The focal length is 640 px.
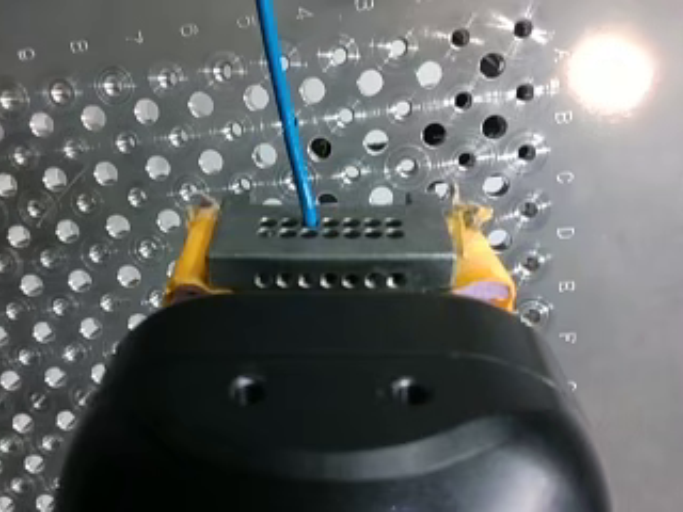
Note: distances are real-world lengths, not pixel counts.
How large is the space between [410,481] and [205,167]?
184mm

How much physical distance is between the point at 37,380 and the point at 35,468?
0.043m

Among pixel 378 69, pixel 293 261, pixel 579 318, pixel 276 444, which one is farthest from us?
pixel 579 318

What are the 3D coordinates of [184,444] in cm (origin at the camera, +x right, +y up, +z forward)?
(-1.7, -2.0, 6.8)

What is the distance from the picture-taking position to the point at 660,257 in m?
0.233

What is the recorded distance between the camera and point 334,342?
0.082 metres

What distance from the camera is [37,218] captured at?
241mm

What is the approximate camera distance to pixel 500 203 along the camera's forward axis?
0.231m

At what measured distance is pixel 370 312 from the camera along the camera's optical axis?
3.41 inches

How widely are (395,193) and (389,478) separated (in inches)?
6.78

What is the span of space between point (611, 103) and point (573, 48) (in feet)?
0.075

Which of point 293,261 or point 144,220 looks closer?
point 293,261

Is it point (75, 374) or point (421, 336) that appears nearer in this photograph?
point (421, 336)

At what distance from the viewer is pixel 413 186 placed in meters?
0.231

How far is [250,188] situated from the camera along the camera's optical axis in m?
0.234

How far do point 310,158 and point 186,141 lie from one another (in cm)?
4.6

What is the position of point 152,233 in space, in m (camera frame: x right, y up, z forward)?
(-0.072, 0.009, 0.240)

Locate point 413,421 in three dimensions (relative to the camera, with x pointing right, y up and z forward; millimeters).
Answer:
(8, -18, 71)

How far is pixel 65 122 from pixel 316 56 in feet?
0.313

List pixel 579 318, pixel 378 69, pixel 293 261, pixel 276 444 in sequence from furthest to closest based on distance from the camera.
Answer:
1. pixel 579 318
2. pixel 378 69
3. pixel 293 261
4. pixel 276 444

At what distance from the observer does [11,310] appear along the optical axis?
254 mm

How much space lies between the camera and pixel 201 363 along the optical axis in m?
0.077

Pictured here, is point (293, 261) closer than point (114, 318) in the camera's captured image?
Yes
